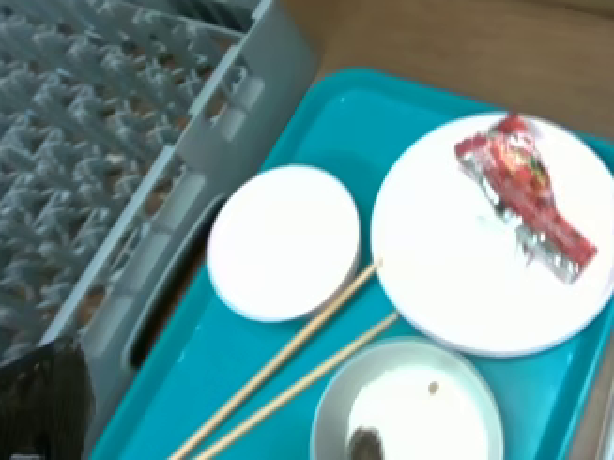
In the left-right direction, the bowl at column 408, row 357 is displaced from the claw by 2 centimetres right.
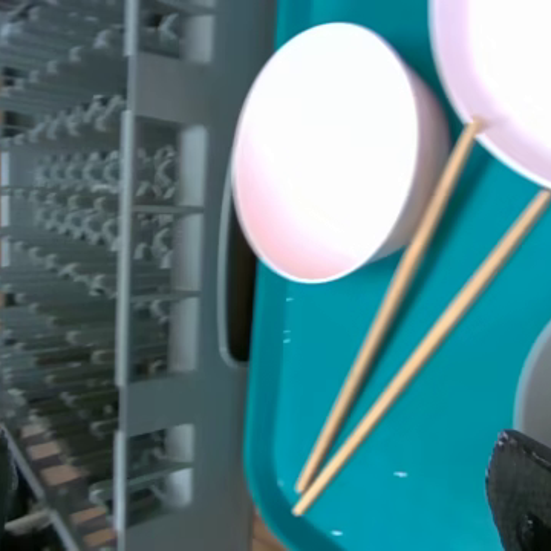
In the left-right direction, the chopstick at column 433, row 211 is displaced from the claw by 8 centimetres right.
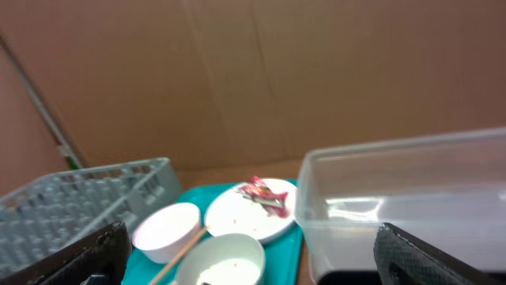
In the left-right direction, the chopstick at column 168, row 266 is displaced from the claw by 13 centimetres left.
